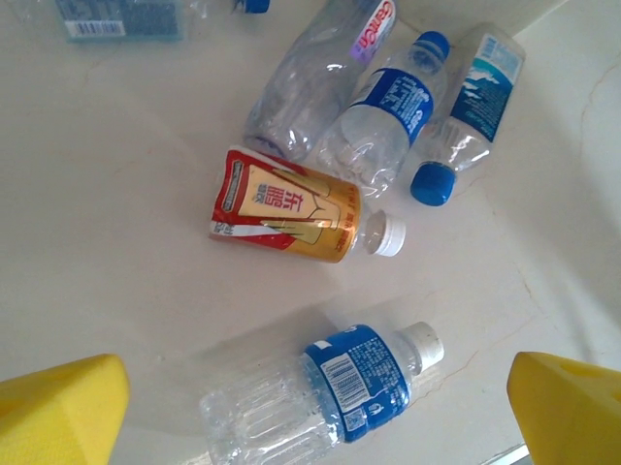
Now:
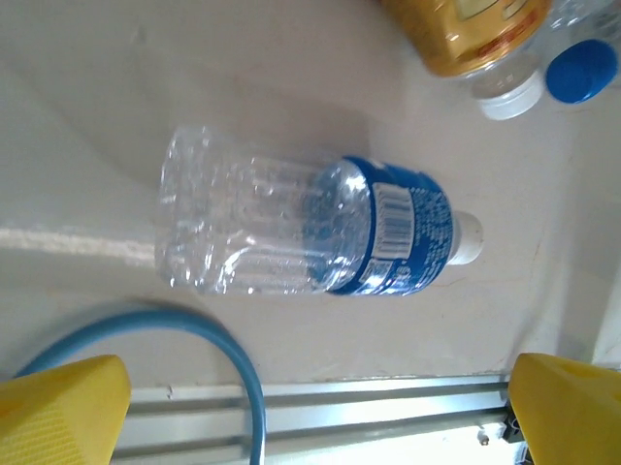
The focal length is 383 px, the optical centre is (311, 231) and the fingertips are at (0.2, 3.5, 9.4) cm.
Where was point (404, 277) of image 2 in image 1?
[379, 410]
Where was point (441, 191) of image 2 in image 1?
[373, 335]
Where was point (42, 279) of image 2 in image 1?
out of view
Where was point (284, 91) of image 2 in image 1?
[253, 328]
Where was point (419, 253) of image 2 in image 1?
[376, 390]
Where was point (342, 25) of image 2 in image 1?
[262, 272]
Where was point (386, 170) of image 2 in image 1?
[330, 344]
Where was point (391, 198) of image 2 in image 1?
[335, 368]
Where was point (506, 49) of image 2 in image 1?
[353, 229]
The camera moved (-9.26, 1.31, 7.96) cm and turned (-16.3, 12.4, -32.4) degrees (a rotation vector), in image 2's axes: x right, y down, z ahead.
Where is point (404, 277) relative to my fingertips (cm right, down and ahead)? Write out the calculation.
Match in image 1: (379, 410)
Lens distortion: small
With the camera's turn undone = (379, 410) rotated by (16.3, -12.4, 32.4) degrees = (228, 281)
Disparity in x = 228 − 404 = -176 px
Pixels from centre = 228 − 311 = -83 px
Depth = (focal length × move right − pixels from centre × move ahead) / disparity = (383 × (-9.26) − (-83) × 7.96) / (-176) = (-3546.58 − (-660.68)) / (-176) = -2885.9 / (-176) = 16.4 cm
Right of the camera = (x − centre x) × depth / focal length = (404 − 311) × 16.4 / 383 = 4.0 cm
Down from the camera = (y − centre y) × depth / focal length = (277 − 231) × 16.4 / 383 = 2.0 cm
Offset = (right, down, depth) − fingertips = (4.0, 2.0, 16.4) − (0.2, 3.5, 9.4) = (3.8, -1.5, 7.0) cm
Between the fingers? no
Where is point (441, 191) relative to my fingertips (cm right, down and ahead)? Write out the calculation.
Match in image 1: (373, 335)
Lens distortion: small
With the camera's turn undone = (373, 335) rotated by (16.3, -12.4, 32.4) degrees = (259, 222)
Disparity in x = 259 − 441 = -182 px
Pixels from centre = 259 − 311 = -52 px
Depth = (focal length × move right − pixels from centre × move ahead) / disparity = (383 × (-9.26) − (-52) × 7.96) / (-182) = (-3546.58 − (-413.92)) / (-182) = -3132.66 / (-182) = 17.2 cm
Right of the camera = (x − centre x) × depth / focal length = (441 − 311) × 17.2 / 383 = 5.8 cm
Down from the camera = (y − centre y) × depth / focal length = (191 − 231) × 17.2 / 383 = -1.8 cm
Offset = (right, down, depth) − fingertips = (5.8, -1.8, 17.2) − (0.2, 3.5, 9.4) = (5.6, -5.3, 7.8) cm
Between the fingers? no
